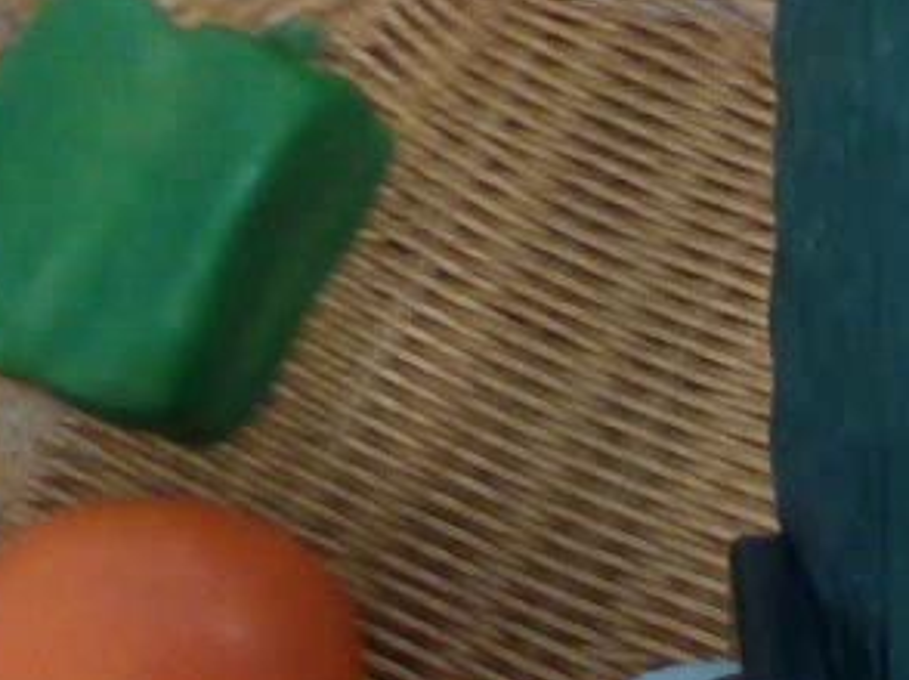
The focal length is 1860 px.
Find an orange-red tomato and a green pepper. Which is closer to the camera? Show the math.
Orange-red tomato: at (156, 656), depth: about 30.1 cm
Green pepper: at (162, 180), depth: about 33.3 cm
Depths: 30.1 < 33.3
Closer: orange-red tomato
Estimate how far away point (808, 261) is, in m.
0.17
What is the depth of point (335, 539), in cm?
38.3
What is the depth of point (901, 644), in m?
0.17
